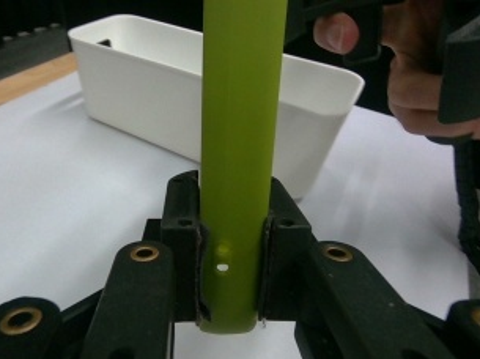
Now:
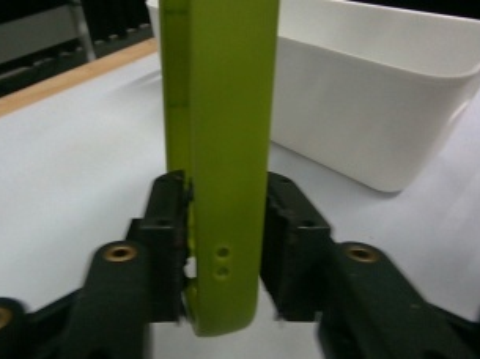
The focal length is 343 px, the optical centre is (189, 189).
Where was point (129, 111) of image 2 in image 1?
[55, 138]
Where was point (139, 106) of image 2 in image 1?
[64, 132]
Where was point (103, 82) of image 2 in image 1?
[17, 108]
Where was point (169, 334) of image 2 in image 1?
hidden
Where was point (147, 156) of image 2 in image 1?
[85, 183]
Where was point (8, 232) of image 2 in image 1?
out of view
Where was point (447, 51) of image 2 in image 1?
[323, 89]
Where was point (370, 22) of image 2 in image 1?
hidden
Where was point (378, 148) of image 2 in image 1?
[287, 166]
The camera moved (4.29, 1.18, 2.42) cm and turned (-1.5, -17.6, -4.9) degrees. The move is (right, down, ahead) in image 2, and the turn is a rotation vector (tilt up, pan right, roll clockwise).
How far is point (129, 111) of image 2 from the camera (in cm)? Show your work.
In image 1: (55, 138)
Lens distortion: small
Without the rotation = (55, 138) rotated by (1.5, 17.6, 4.9) degrees = (171, 126)
Disparity in x = 171 − 129 = 42 px
Pixels from centre = 171 − 189 = -18 px
Depth = (focal length × move right − pixels from centre × move ahead) / disparity = (343 × 4.29 − (-18) × 2.42) / 42 = (1471.47 − (-43.56)) / 42 = 1515.03 / 42 = 36.1 cm
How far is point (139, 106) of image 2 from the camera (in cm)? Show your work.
In image 1: (64, 132)
Lens distortion: small
Without the rotation = (64, 132) rotated by (1.5, 17.6, 4.9) degrees = (179, 121)
Disparity in x = 179 − 139 = 40 px
Pixels from centre = 179 − 189 = -10 px
Depth = (focal length × move right − pixels from centre × move ahead) / disparity = (343 × 4.29 − (-10) × 2.42) / 40 = (1471.47 − (-24.2)) / 40 = 1495.67 / 40 = 37.4 cm
